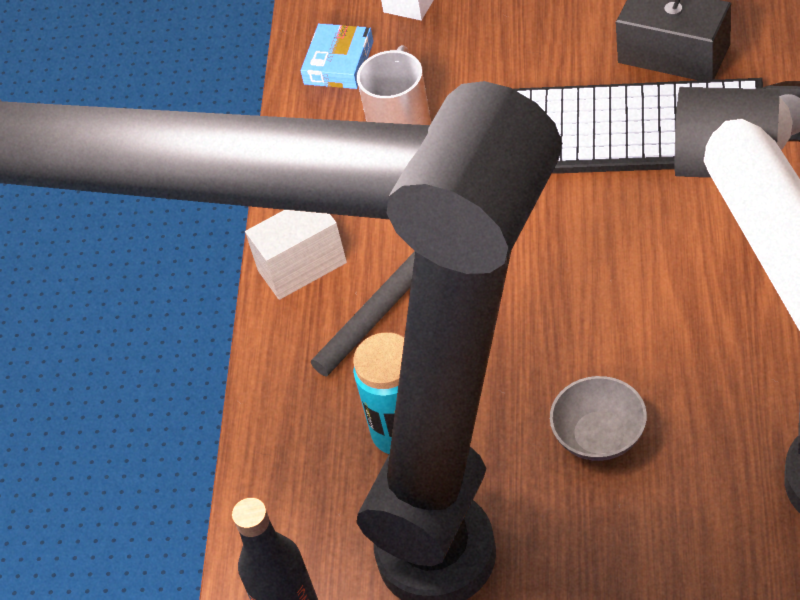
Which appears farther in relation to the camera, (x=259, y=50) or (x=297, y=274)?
(x=259, y=50)

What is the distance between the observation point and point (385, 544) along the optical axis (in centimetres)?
164.5

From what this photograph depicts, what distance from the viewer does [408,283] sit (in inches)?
76.02

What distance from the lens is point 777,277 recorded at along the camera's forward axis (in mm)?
1466

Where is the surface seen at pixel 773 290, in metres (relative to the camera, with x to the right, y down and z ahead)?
(0.405, -0.010, 1.878)

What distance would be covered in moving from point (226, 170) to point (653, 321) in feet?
2.366

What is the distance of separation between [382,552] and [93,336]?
129.2 cm

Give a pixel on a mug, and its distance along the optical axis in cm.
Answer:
(391, 82), 208.0 cm

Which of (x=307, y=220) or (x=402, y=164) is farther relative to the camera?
(x=307, y=220)

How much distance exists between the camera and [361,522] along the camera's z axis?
162.9cm

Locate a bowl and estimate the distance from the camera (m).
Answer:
(598, 417), 1.807 m

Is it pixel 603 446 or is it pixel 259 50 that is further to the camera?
pixel 259 50

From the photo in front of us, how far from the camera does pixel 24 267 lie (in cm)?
300.2

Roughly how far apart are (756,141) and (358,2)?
80.1 cm

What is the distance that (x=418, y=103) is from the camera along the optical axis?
2.026 m

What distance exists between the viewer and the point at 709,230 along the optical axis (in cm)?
194.0

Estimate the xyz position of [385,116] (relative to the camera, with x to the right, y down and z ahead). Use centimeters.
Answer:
(-1.7, -21.5, 202.3)

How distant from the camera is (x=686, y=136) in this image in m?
1.622

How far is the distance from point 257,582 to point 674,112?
0.800 meters
